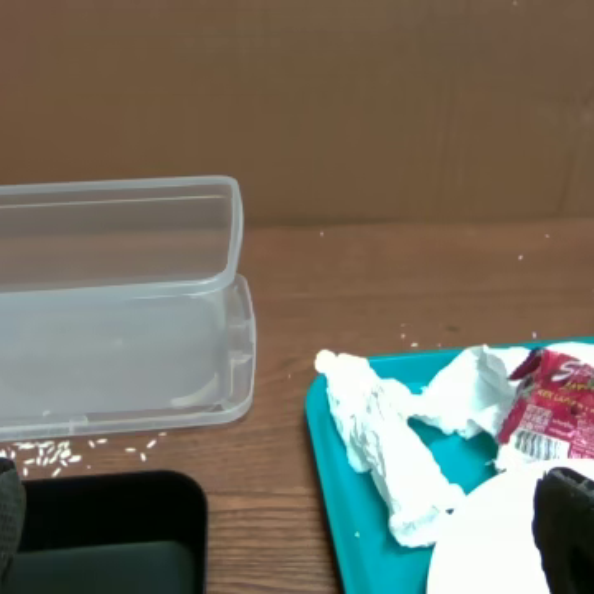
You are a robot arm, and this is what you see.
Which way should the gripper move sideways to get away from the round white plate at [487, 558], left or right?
left

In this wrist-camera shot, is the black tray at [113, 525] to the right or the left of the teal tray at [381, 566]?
left

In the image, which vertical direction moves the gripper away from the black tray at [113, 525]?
up

